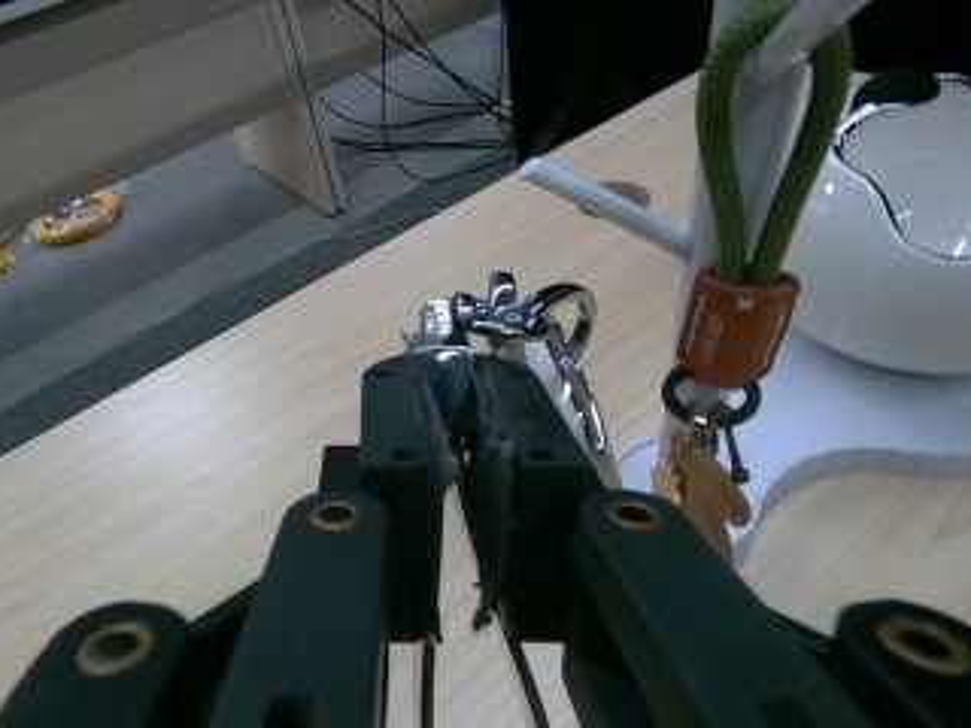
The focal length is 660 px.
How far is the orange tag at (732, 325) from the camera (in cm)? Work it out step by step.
True size ~ 2.5 cm
Edge pixels: (686, 312), (782, 339)
Size in pixels = sqrt((782 - 686)**2 + (339 - 312)**2) = 100 px
Depth = focal length * true size / size in pixels = 660 * 2.5 / 100 = 16.5 cm
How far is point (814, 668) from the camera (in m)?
0.049
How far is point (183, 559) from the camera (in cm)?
30.6
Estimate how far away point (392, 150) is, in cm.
208.9
